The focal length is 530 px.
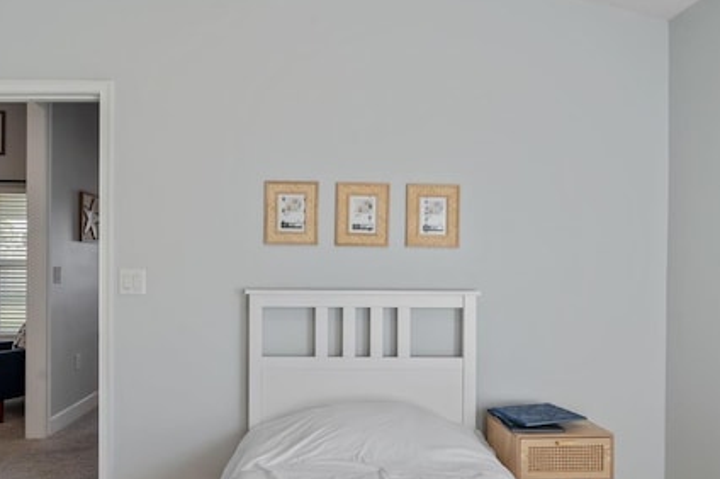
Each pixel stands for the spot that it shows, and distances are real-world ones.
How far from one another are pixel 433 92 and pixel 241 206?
41.8 inches

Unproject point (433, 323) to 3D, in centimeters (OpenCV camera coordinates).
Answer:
(35, 41, 255)

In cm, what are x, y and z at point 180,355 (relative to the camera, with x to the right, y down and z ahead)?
(-85, 55, 241)

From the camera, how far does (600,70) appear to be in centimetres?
271

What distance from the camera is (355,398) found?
2407 mm

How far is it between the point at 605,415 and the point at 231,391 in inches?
71.2

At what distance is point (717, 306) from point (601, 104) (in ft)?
3.43

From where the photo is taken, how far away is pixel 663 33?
2757 millimetres

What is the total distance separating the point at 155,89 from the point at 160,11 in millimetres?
370

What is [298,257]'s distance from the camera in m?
2.50

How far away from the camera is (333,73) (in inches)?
101

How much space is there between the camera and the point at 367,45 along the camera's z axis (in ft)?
8.51

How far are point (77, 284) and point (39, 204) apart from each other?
722mm

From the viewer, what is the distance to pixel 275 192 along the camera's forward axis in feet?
8.17

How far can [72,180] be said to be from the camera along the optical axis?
13.0 feet

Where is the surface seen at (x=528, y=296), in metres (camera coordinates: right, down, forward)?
(0.80, 0.28, 2.61)

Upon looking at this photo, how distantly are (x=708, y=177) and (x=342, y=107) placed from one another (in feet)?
5.37

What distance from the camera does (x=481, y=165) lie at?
8.60 feet
